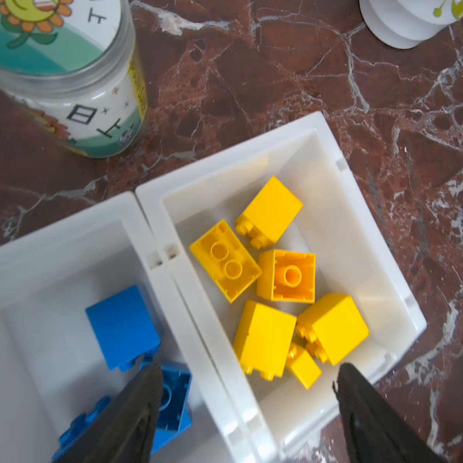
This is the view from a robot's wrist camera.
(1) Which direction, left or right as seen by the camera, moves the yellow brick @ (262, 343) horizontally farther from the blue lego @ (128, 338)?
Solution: Right.
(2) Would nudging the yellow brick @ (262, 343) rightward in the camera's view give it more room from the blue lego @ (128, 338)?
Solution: Yes.
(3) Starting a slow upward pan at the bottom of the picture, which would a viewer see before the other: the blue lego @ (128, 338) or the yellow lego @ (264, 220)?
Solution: The blue lego.
